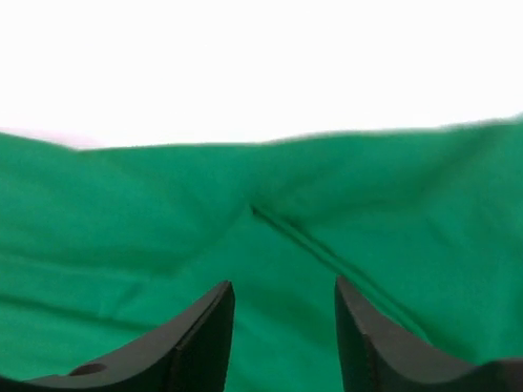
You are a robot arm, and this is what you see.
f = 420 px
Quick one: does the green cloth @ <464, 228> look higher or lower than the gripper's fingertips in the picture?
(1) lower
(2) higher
(2) higher

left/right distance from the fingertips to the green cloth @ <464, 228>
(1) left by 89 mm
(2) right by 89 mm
(2) right by 89 mm

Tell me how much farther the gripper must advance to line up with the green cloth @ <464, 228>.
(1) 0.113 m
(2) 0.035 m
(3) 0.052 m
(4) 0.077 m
(3) 0.052 m

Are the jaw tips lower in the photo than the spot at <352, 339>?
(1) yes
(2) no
(2) no

